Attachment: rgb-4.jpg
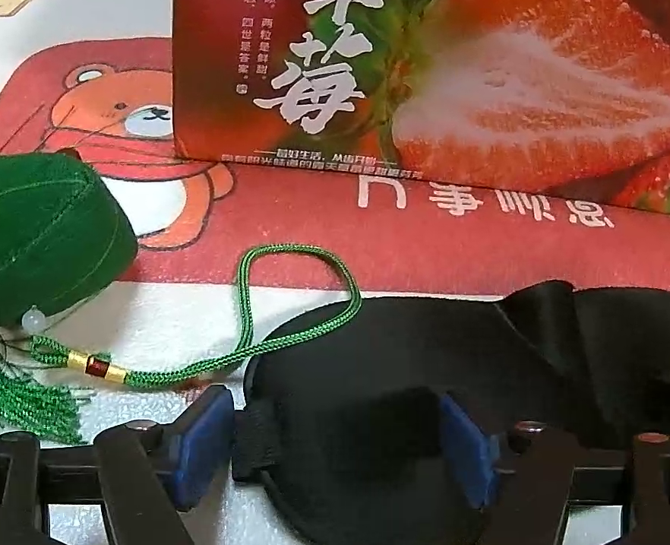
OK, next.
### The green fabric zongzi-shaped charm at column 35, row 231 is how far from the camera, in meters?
0.140 metres.

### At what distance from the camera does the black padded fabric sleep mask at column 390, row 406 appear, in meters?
0.168 metres.

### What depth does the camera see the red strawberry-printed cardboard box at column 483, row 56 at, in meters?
0.201 metres.

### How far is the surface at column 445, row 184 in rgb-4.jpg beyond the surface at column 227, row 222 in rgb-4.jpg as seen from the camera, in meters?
0.038 metres.

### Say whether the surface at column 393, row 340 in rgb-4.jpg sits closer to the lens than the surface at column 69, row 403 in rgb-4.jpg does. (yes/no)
No.

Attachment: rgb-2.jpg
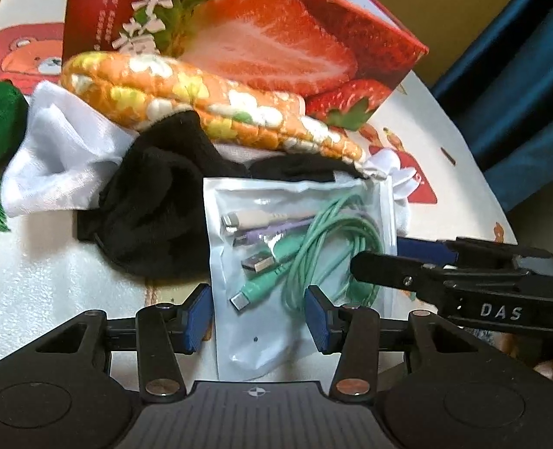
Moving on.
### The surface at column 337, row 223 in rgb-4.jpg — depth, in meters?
0.229 metres.

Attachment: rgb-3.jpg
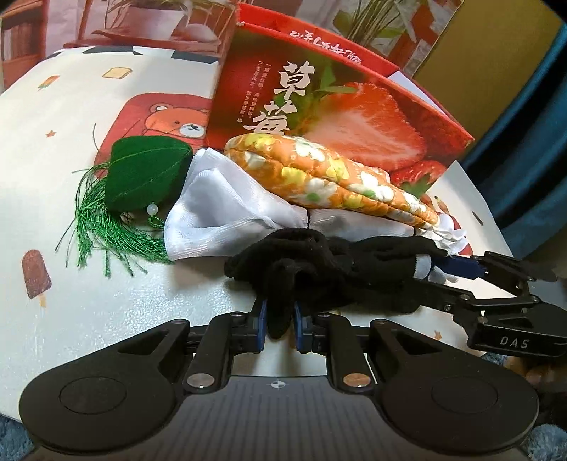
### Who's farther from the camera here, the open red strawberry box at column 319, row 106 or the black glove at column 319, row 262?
The open red strawberry box.

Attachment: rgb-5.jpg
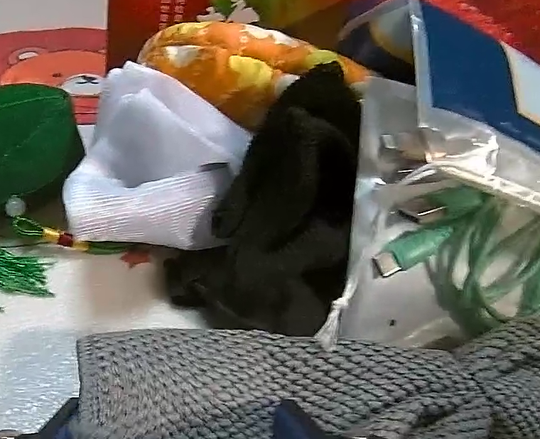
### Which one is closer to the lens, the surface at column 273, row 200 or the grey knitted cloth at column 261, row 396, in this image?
The grey knitted cloth at column 261, row 396.

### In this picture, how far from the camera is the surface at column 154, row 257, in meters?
0.210 metres.

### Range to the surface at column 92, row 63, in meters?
0.318 metres.

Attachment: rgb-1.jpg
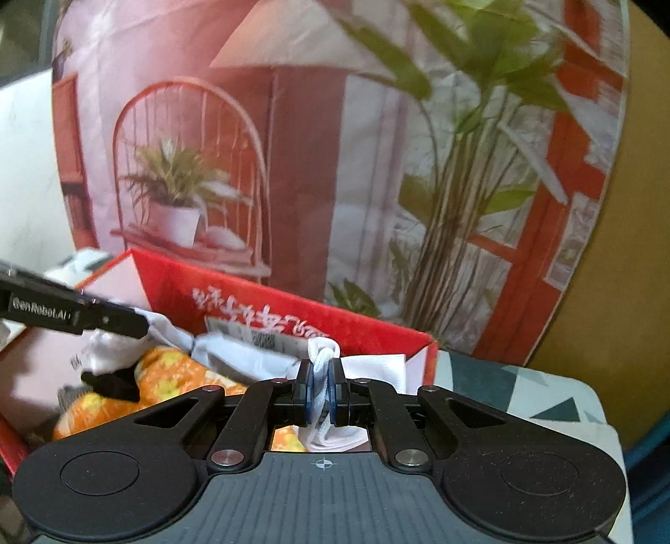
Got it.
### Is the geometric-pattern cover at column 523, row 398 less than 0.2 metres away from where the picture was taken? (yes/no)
No.

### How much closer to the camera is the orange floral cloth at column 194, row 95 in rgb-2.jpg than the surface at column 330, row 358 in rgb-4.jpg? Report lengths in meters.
0.037 metres.

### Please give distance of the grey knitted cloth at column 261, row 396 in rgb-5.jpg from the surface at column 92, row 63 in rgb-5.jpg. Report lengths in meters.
0.255 metres.

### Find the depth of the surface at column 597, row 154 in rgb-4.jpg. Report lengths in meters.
0.242 metres.

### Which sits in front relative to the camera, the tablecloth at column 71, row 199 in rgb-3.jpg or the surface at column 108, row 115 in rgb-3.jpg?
The tablecloth at column 71, row 199 in rgb-3.jpg.

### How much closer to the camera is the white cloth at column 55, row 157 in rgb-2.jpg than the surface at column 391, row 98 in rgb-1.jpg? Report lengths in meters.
0.223 metres.

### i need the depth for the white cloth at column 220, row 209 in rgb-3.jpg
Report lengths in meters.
0.145 metres.

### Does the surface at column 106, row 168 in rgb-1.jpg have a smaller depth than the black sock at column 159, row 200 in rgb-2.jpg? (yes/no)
No.

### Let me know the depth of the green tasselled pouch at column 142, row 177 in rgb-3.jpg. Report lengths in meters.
0.148 metres.

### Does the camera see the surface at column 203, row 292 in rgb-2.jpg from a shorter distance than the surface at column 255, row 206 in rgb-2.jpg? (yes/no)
Yes.

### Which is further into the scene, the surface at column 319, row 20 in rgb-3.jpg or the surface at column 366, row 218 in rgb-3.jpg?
The surface at column 319, row 20 in rgb-3.jpg.

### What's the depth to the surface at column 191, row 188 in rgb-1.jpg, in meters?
0.529 metres.

